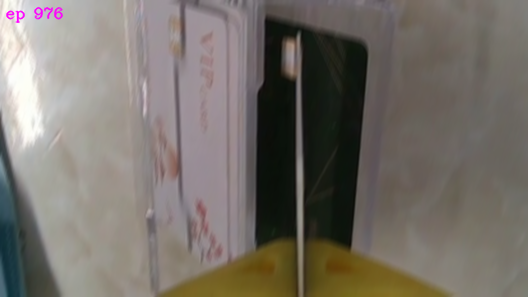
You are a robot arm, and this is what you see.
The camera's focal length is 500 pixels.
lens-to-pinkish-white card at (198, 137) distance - 15.6 centimetres
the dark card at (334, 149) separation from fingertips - 4.8 centimetres
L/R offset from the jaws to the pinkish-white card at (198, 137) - left 3.2 centimetres
